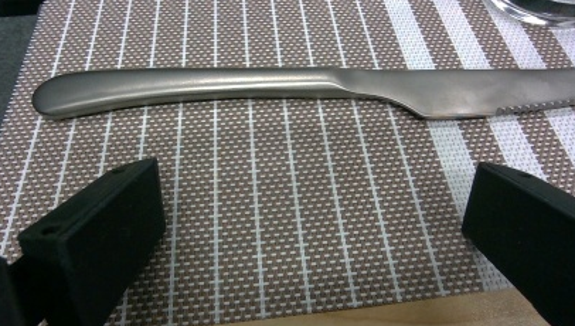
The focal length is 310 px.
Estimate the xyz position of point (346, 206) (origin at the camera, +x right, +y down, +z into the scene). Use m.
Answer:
(0.019, 0.014, 0.098)

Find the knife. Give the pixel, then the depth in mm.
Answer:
[303,91], 112 mm

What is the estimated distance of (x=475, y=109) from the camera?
10.9cm

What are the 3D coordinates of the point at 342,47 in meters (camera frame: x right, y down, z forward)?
(0.022, -0.048, 0.127)

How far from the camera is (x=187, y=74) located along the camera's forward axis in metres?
0.112

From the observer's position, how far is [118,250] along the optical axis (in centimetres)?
6.4

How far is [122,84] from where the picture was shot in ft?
0.359

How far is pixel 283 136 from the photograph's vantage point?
4.27 inches

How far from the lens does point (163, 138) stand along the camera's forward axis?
0.108m

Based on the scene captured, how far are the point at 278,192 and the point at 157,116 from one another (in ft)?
0.172

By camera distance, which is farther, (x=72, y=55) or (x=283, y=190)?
(x=72, y=55)

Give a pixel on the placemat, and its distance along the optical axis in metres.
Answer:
(282, 226), 0.095 metres

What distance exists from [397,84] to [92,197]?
0.101 metres

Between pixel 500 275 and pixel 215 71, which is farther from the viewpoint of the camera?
pixel 215 71

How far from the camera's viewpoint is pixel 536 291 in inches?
2.59

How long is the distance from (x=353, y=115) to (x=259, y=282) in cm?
6.5

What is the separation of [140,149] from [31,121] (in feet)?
0.142

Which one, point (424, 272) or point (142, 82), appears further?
point (142, 82)

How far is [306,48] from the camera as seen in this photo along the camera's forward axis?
0.413ft
